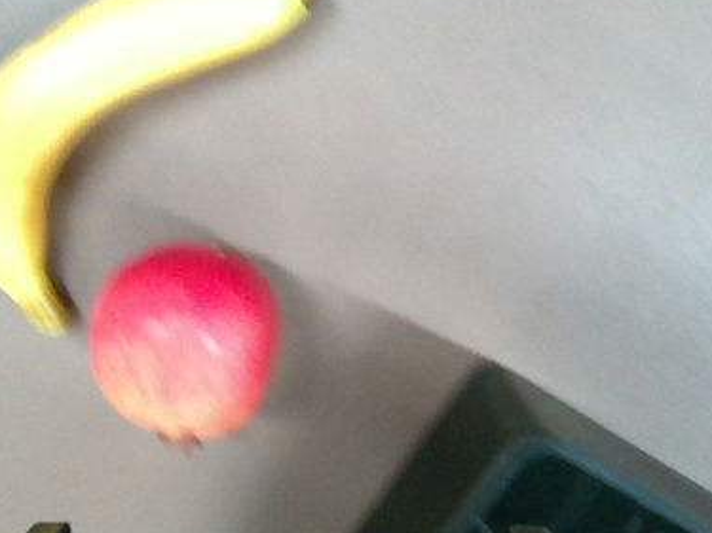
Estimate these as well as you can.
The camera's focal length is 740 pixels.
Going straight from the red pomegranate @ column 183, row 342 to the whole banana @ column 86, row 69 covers 11.0 centimeters.
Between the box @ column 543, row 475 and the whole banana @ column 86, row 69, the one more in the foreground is the whole banana.
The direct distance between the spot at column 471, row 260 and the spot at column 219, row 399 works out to 13.0 centimeters.
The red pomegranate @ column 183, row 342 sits 26.8 centimeters from the camera.
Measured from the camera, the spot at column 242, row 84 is 31.5 centimeters away.
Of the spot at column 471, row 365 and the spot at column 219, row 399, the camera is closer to the spot at column 219, row 399.
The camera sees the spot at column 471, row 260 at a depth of 33.4 centimeters.
